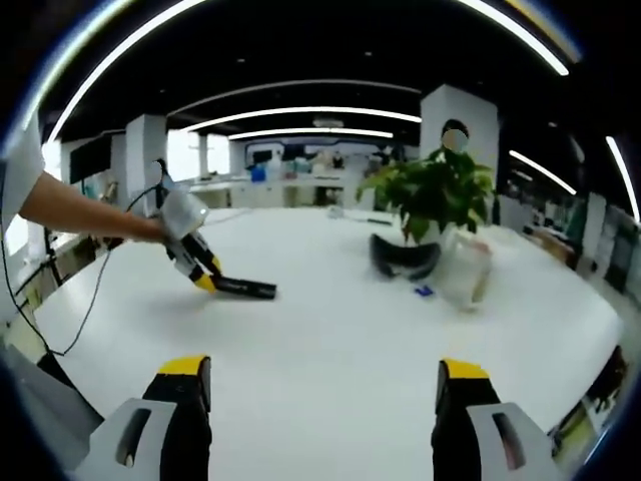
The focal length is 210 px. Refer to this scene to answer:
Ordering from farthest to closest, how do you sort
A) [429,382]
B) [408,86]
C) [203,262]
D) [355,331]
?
[408,86] → [203,262] → [355,331] → [429,382]

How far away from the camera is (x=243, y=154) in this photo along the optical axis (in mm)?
4380

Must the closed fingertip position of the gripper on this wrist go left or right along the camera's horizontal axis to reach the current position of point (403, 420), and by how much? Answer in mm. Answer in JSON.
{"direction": "right", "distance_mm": 80}

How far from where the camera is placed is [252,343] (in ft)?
0.940

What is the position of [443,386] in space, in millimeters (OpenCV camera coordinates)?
(56, 60, 74)

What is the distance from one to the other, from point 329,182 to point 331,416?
2706 mm

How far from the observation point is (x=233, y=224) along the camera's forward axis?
844mm

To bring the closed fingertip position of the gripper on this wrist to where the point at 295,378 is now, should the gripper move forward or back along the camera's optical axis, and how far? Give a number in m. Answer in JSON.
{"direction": "forward", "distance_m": 0.109}

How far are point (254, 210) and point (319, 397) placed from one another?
1038mm

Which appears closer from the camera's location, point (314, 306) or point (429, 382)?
point (429, 382)

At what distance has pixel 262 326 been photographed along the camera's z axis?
1.055 feet

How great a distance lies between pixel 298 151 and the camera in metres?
4.303

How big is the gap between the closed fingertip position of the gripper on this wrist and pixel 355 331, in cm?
20.5

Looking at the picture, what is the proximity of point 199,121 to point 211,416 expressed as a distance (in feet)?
17.582

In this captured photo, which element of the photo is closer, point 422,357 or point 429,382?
point 429,382

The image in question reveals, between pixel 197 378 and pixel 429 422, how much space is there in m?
0.242

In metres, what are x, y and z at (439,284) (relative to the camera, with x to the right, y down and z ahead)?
(0.270, 0.060, 0.435)

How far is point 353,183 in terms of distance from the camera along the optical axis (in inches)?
98.13

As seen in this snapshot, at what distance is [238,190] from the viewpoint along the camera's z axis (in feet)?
8.492

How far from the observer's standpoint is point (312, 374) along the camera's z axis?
9.58 inches

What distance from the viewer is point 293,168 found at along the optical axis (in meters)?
3.552

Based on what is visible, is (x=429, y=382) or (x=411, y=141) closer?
(x=429, y=382)

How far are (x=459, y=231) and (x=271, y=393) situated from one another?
0.410 metres

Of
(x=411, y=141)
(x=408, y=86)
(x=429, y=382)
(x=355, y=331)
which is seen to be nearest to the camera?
(x=429, y=382)

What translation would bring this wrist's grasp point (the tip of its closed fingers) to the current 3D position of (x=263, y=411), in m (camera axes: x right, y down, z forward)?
(-0.077, 0.118, 0.060)

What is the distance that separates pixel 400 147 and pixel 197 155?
4674mm

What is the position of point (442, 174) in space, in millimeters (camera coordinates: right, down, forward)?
(279, -194, 408)
